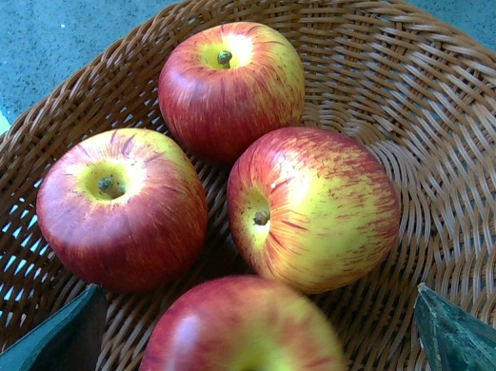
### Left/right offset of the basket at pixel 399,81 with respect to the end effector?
103 mm to the right.

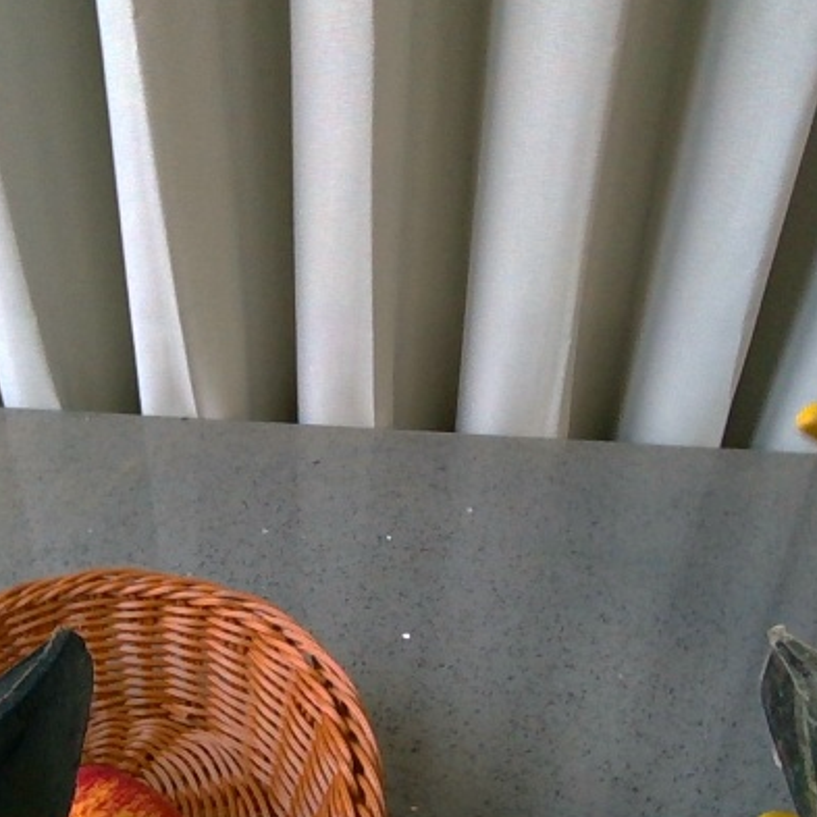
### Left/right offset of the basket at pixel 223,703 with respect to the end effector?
65 mm to the left.

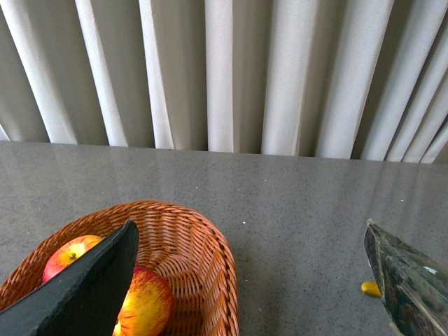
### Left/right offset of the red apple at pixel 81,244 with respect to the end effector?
171 mm to the left.

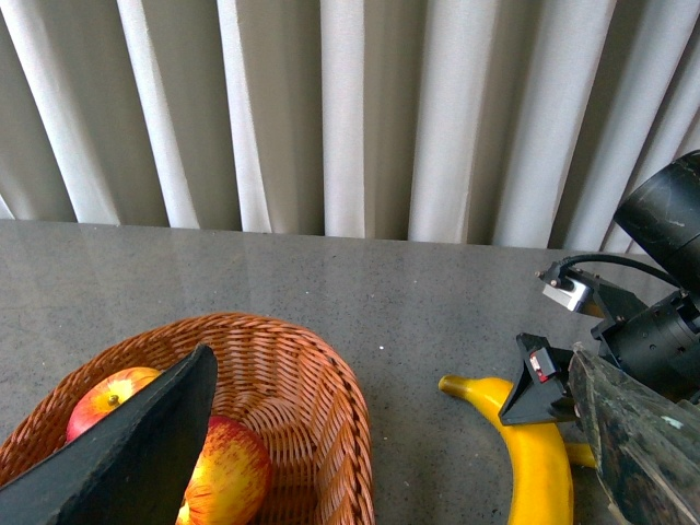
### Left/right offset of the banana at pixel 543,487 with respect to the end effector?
125 mm to the right.

